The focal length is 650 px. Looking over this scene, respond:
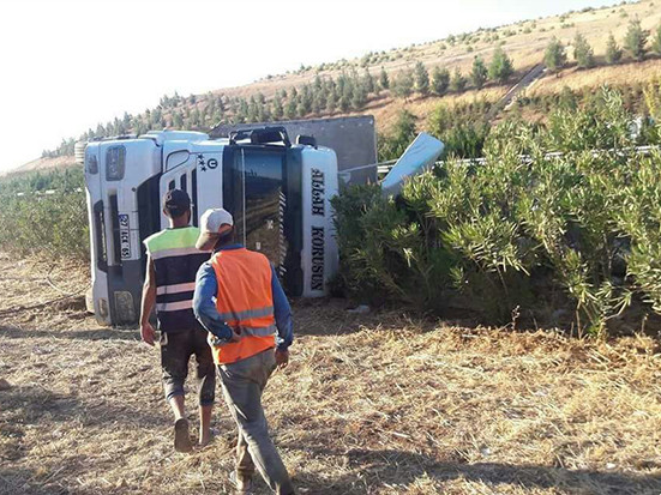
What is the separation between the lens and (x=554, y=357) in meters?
5.53

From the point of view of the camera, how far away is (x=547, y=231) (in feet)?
18.2

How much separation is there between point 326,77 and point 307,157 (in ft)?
207

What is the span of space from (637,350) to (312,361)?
282 cm

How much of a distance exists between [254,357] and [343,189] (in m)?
4.60

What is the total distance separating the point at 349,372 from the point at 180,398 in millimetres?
1899

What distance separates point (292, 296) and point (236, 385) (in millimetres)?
4891

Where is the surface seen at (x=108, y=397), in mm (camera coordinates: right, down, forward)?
(-1951, 1318, 5686)

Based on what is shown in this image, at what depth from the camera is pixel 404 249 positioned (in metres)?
6.75

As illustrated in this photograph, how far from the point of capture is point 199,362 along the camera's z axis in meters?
4.48

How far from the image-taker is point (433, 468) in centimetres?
396

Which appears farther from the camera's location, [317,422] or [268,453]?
[317,422]

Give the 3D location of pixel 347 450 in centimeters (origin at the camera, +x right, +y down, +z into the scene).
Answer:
(11, 133, 429)

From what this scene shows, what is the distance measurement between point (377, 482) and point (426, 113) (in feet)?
121

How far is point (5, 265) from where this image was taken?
626 inches

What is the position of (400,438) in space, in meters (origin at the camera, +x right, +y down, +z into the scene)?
(0.47, 1.29, 4.40)

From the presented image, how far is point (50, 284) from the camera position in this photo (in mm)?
11856

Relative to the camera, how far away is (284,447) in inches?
173

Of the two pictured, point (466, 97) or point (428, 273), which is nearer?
point (428, 273)

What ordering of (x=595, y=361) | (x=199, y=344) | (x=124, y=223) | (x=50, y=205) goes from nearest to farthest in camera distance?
(x=199, y=344) → (x=595, y=361) → (x=124, y=223) → (x=50, y=205)

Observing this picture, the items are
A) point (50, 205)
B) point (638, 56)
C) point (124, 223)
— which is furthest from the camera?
point (638, 56)

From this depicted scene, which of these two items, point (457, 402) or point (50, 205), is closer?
point (457, 402)

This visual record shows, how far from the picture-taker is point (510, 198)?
20.0ft
